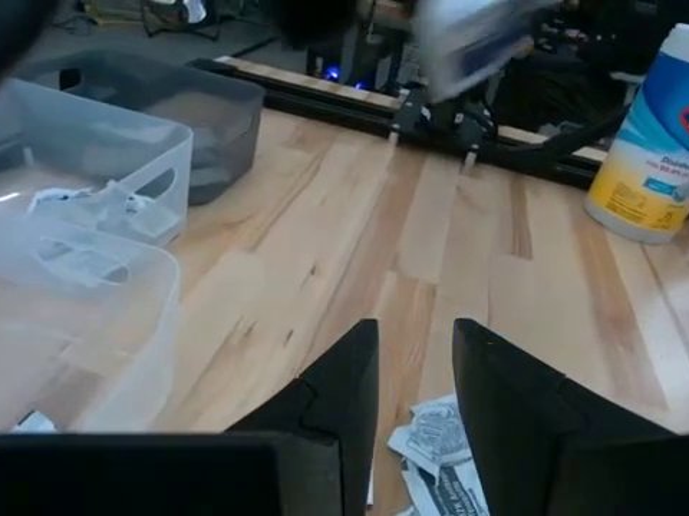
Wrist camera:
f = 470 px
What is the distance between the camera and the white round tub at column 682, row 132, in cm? 42.9 cm
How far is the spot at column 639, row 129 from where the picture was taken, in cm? 46.0 cm
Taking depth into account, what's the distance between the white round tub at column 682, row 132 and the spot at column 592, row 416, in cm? 49.5 cm
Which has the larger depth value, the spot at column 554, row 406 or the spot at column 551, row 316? the spot at column 551, row 316
